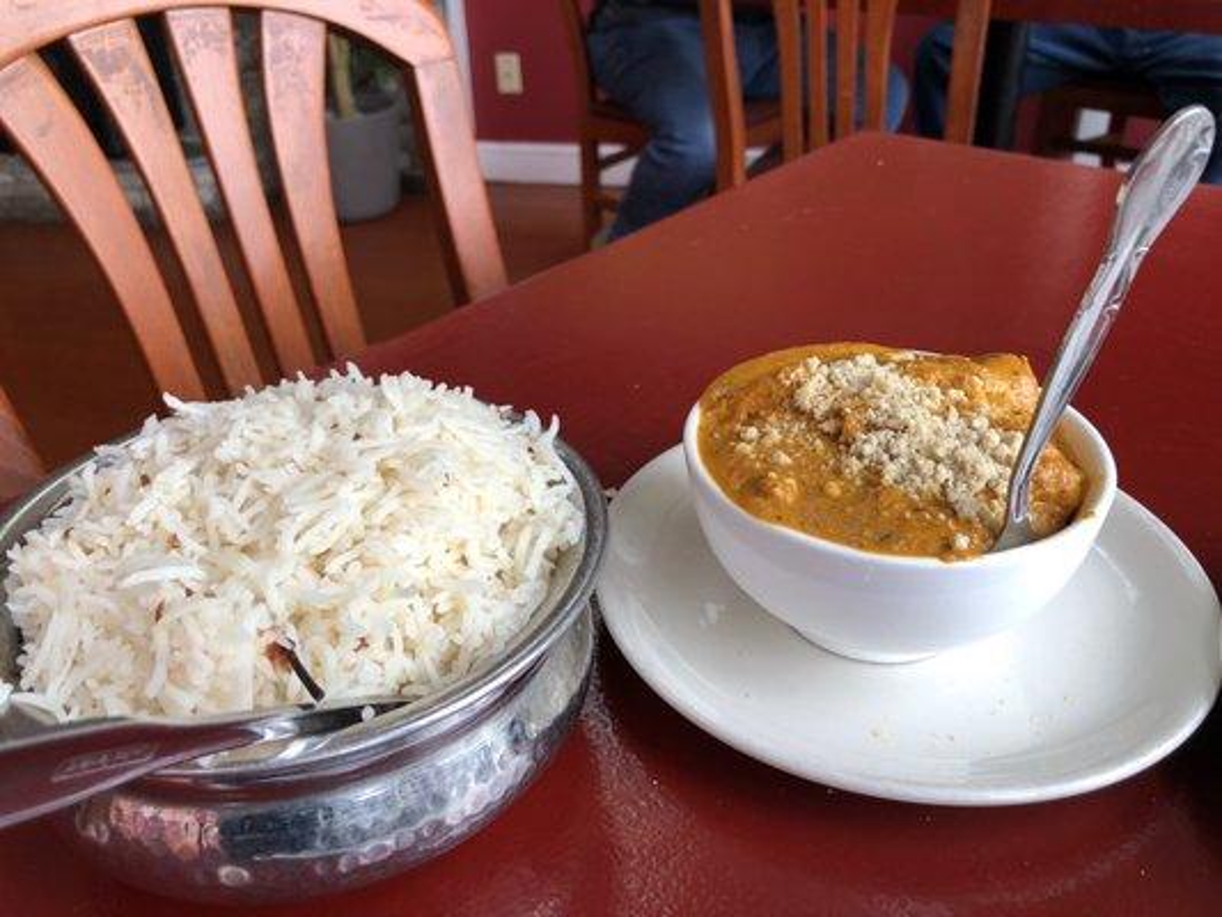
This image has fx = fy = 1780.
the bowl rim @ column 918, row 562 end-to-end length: 11.1 centimetres
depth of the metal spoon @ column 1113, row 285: 47.3 centimetres
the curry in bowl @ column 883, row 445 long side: 11.0 centimetres
